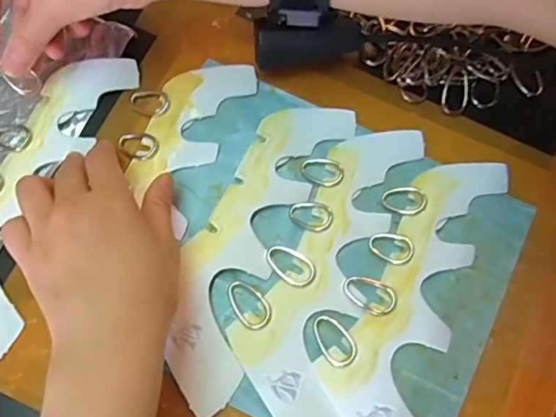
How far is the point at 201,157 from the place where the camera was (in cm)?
35.6

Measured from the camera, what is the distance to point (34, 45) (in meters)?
0.334

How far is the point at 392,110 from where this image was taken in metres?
0.375

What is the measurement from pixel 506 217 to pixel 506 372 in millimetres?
102

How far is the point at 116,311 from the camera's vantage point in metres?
0.247

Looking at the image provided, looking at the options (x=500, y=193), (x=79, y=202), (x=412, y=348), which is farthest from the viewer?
(x=500, y=193)

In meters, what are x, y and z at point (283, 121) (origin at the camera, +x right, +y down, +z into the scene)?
(0.004, -0.061, 0.363)

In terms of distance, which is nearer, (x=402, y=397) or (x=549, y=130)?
(x=402, y=397)

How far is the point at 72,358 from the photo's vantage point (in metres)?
0.234

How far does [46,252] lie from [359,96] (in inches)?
9.20

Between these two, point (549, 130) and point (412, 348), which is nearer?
point (412, 348)

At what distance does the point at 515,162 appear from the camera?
14.28 inches

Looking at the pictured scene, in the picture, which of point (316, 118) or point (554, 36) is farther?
point (316, 118)

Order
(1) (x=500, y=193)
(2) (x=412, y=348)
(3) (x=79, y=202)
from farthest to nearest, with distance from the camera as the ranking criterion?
(1) (x=500, y=193), (2) (x=412, y=348), (3) (x=79, y=202)

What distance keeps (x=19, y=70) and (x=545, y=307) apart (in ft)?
1.231

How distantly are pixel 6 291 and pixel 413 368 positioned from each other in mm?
263

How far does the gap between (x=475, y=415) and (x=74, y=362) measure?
235 millimetres

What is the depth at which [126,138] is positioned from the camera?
35.9cm

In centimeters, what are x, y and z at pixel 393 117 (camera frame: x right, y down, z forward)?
(8.4, -6.6, 37.5)

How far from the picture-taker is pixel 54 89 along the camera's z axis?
1.199 ft

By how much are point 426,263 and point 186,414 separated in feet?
0.583

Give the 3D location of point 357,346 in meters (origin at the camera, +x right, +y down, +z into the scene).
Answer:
(0.049, 0.085, 0.313)

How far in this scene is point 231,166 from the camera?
35.4 cm
